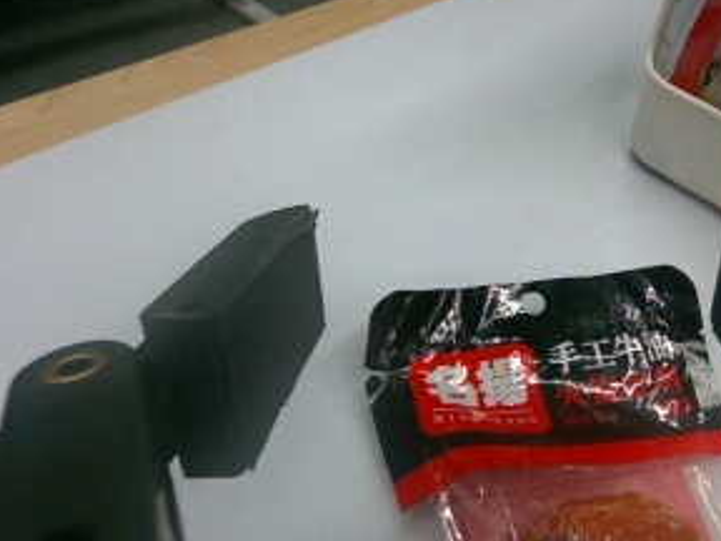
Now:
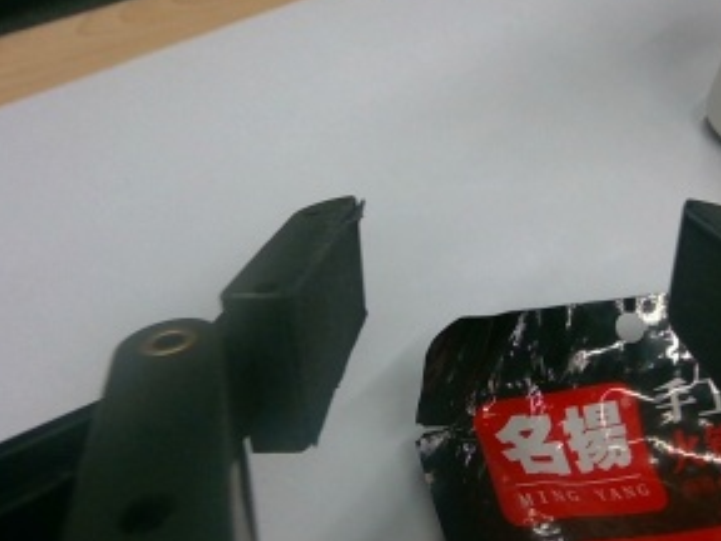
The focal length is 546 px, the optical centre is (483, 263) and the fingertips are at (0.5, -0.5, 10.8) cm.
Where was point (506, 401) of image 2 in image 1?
[435, 356]
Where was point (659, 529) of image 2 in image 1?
[540, 444]
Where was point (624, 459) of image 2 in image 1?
[522, 398]
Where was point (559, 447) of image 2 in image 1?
[472, 388]
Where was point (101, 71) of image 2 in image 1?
[137, 114]
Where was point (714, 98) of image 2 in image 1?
[635, 132]
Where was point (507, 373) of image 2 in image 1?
[435, 334]
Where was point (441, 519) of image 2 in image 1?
[378, 430]
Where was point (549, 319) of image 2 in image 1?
[469, 295]
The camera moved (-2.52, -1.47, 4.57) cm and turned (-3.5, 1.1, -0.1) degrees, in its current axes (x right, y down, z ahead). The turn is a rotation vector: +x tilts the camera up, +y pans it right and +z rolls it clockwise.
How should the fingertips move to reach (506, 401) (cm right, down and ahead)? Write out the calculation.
In image 1: (435, 356)
Lens distortion: small
Without the rotation = (435, 356) rotated by (3.5, -1.1, 0.1) degrees = (425, 322)
Disparity in x = 425 − 506 = -81 px
Pixels from centre = 425 − 483 = -58 px
Depth = (focal length × move right − pixels from centre × move ahead) ÷ disparity = (546 × (-2.52) − (-58) × 4.57) ÷ (-81) = (-1375.92 − (-265.06)) ÷ (-81) = -1110.86 ÷ (-81) = 13.7 cm
Right of the camera = (x − centre x) × depth ÷ focal length = (506 − 483) × 13.7 ÷ 546 = 0.6 cm
Down from the camera = (y − centre y) × depth ÷ focal length = (401 − 263) × 13.7 ÷ 546 = 3.5 cm
Offset = (right, down, depth) − fingertips = (0.6, 3.5, 13.7) − (0.5, -0.5, 10.8) = (0.1, 4.0, 2.9) cm
Would closing now pinch that exact spot? no
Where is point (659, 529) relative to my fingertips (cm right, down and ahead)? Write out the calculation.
In image 1: (540, 444)
Lens distortion: small
Without the rotation = (540, 444) rotated by (3.5, -1.1, 0.1) degrees = (528, 407)
Disparity in x = 528 − 659 = -131 px
Pixels from centre = 528 − 483 = 45 px
Depth = (focal length × move right − pixels from centre × move ahead) ÷ disparity = (546 × (-2.52) − 45 × 4.57) ÷ (-131) = (-1375.92 − 205.65) ÷ (-131) = -1581.57 ÷ (-131) = 12.1 cm
Right of the camera = (x − centre x) × depth ÷ focal length = (659 − 483) × 12.1 ÷ 546 = 3.9 cm
Down from the camera = (y − centre y) × depth ÷ focal length = (529 − 263) × 12.1 ÷ 546 = 5.9 cm
Offset = (right, down, depth) − fingertips = (3.9, 5.9, 12.1) − (0.5, -0.5, 10.8) = (3.4, 6.4, 1.3) cm
Would closing now pinch that exact spot? no
